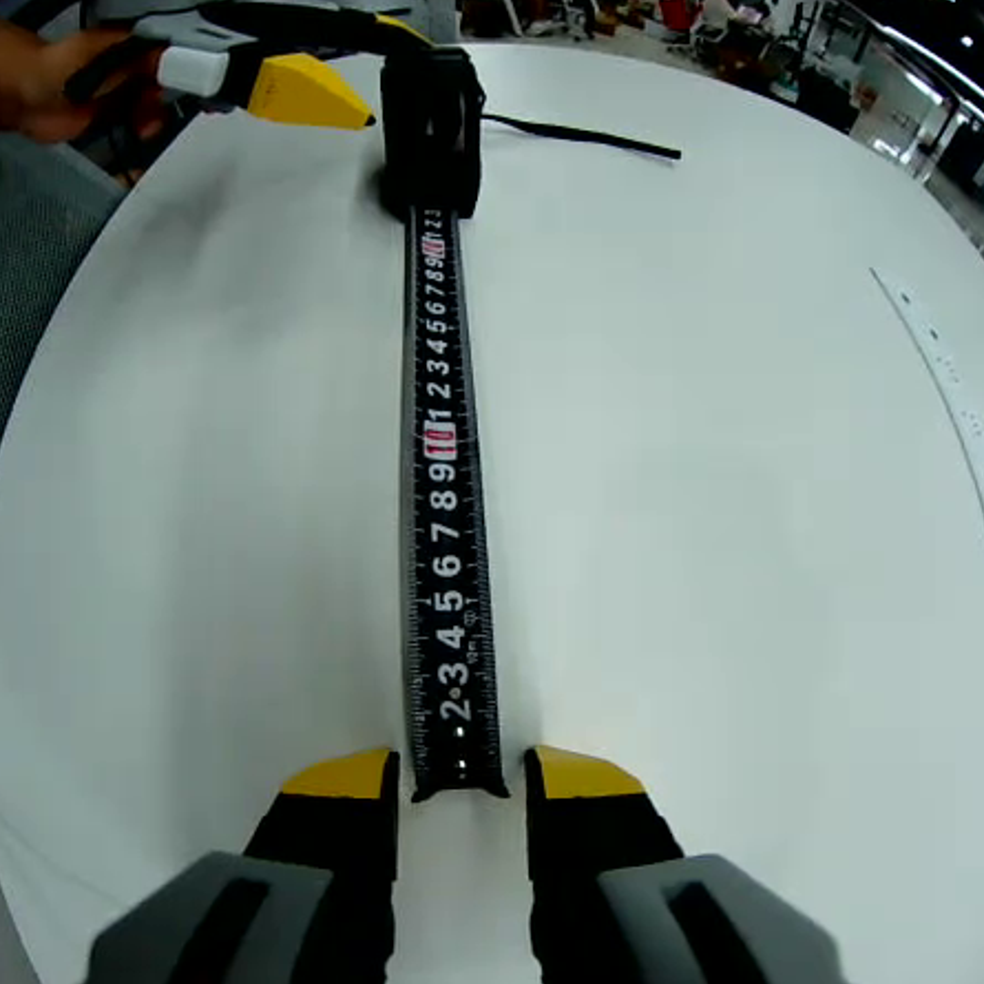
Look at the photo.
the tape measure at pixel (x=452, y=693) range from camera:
11.8 cm
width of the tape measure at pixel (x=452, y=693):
2.2 cm
